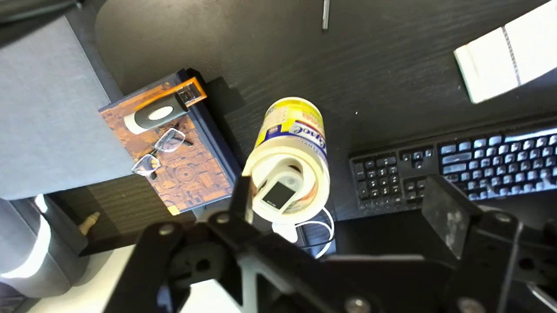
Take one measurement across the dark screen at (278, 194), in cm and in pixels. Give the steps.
Actual size ≈ 3.0 cm
Edge pixels: (270, 205), (286, 186)
Apparent size = √((286 - 270)² + (205 - 186)²) = 25 px
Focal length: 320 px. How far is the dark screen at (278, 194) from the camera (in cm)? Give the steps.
Distance from the camera = focal length × actual size / apparent size = 320 × 3.0 / 25 = 38.4 cm
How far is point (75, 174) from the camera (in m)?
1.02
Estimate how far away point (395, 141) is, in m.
0.58
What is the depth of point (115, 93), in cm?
87.5
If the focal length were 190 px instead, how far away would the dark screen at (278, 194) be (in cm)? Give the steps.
Distance from the camera = focal length × actual size / apparent size = 190 × 3.0 / 25 = 22.8 cm
